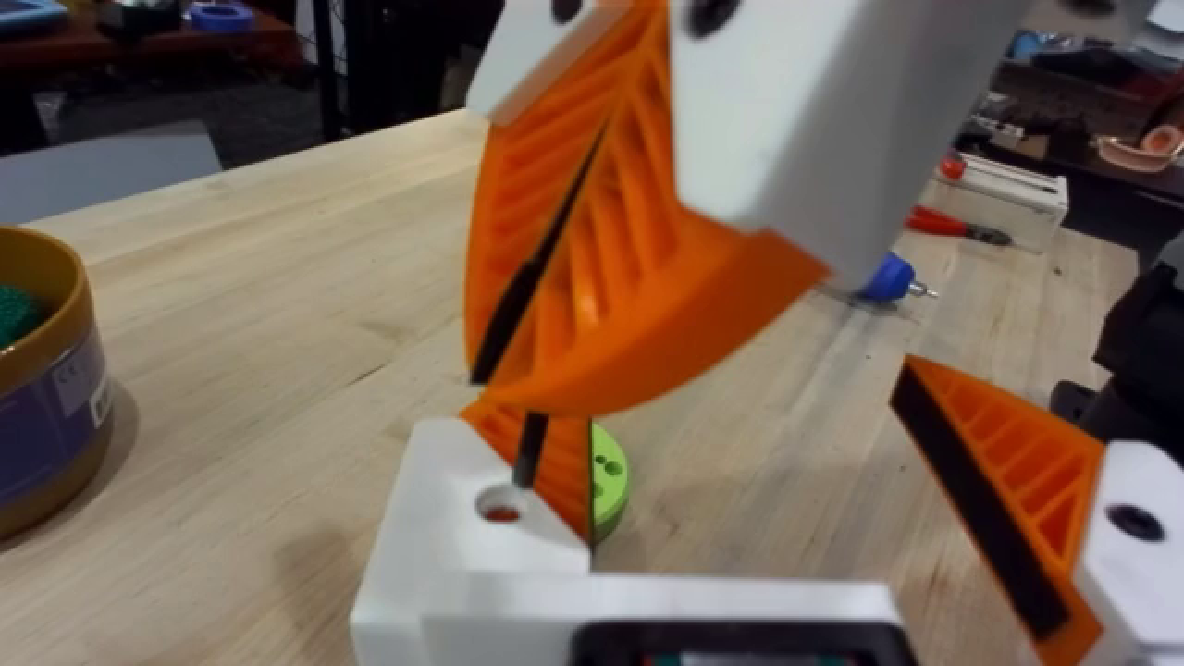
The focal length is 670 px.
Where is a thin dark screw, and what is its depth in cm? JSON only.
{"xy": [531, 450], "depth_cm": 11.0}
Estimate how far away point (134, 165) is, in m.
1.04
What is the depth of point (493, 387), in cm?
12.5
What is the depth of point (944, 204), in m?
0.80
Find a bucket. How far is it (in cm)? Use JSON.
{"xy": [37, 400], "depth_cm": 27.2}
